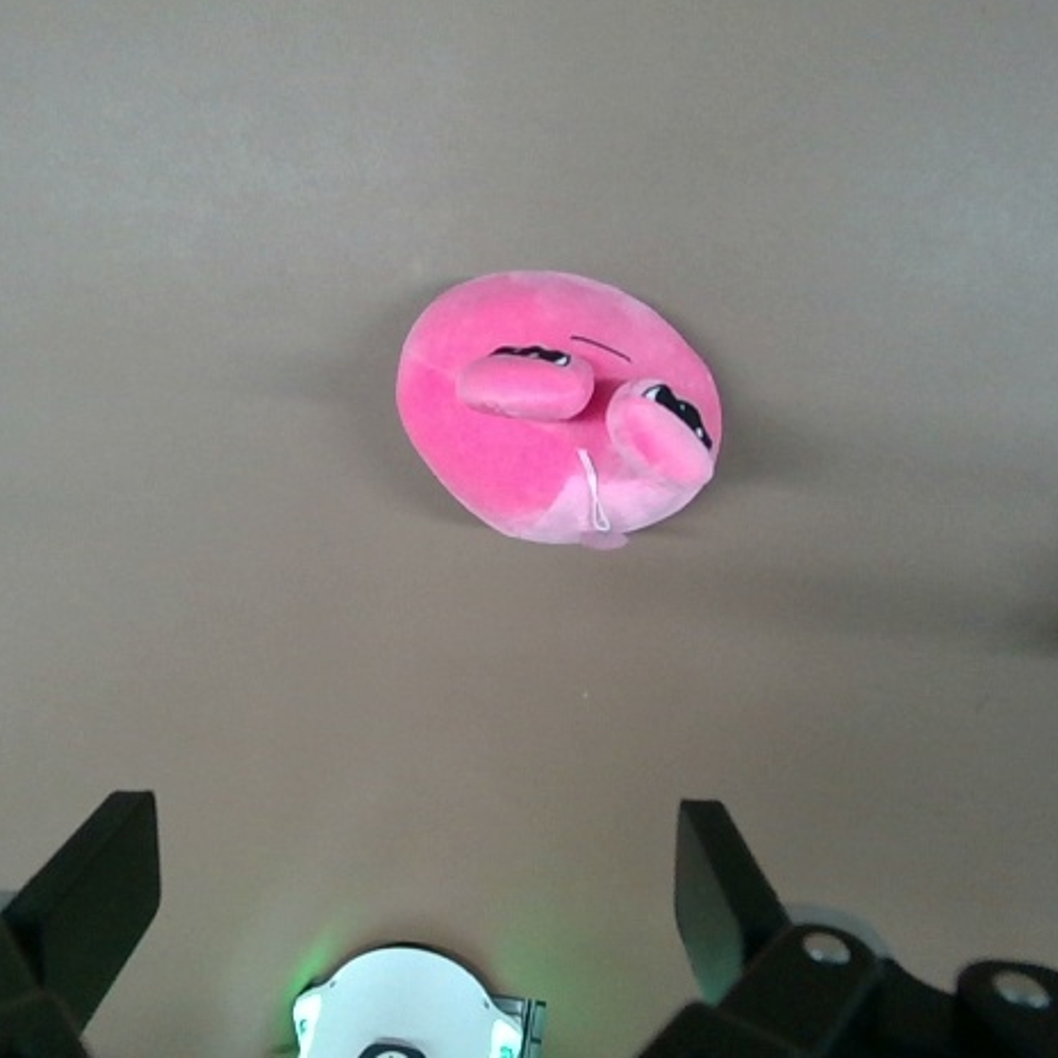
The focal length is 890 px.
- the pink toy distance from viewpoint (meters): 0.392
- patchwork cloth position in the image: Not found
